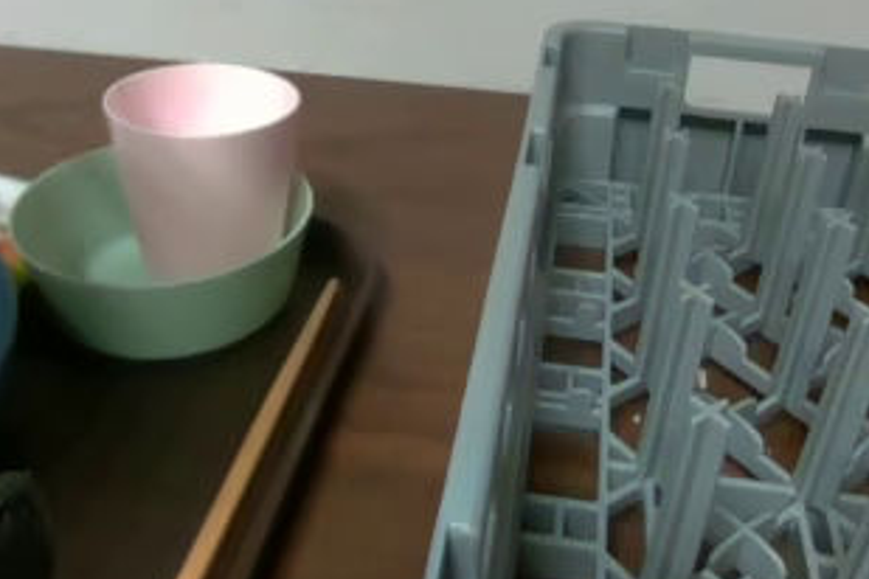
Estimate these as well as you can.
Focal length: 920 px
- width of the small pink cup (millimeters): 65
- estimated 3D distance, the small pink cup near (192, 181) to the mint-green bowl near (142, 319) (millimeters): 54
